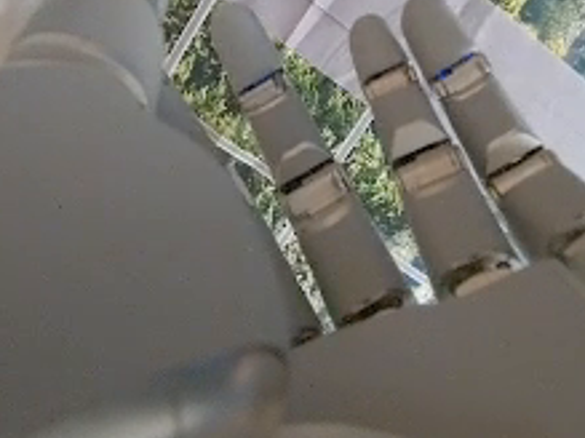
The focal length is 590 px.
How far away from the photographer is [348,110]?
621mm

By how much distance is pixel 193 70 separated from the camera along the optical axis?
0.606 m

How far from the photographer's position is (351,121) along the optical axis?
0.625m

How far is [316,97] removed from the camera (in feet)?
2.021

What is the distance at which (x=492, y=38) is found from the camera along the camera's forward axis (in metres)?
0.590
